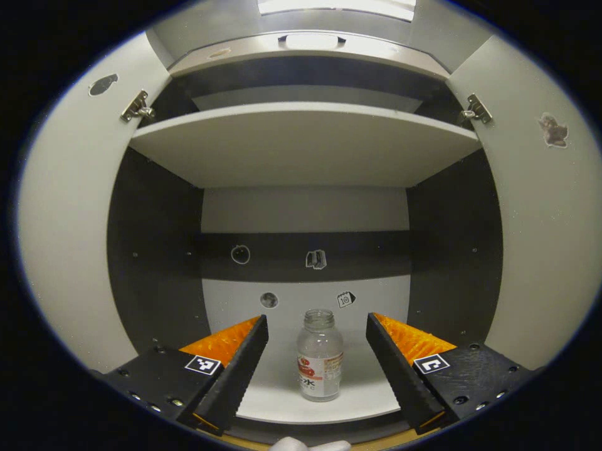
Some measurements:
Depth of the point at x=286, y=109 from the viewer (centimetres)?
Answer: 17.0 centimetres.
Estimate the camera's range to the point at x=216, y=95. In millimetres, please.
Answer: 272 millimetres.
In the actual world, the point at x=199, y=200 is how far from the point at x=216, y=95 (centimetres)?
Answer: 25.1 centimetres.
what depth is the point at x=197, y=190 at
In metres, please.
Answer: 0.392 metres.
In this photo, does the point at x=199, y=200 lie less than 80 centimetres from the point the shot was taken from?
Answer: Yep.
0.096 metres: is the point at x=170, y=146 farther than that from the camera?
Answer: Yep.
